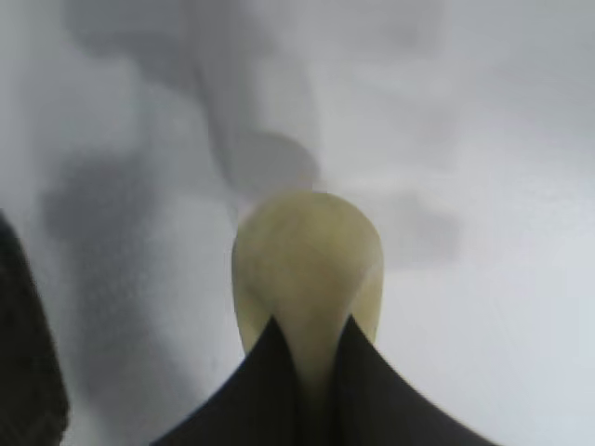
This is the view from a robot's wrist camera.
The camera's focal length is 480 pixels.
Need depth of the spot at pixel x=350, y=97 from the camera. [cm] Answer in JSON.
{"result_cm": 20.0}

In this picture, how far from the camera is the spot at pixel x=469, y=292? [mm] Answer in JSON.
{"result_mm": 202}

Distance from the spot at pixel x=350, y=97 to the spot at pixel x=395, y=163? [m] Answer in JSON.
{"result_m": 0.034}

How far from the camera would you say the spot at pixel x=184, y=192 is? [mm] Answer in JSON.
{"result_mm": 223}

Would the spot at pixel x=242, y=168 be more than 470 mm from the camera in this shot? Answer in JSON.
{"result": false}

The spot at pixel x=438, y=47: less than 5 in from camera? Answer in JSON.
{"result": false}

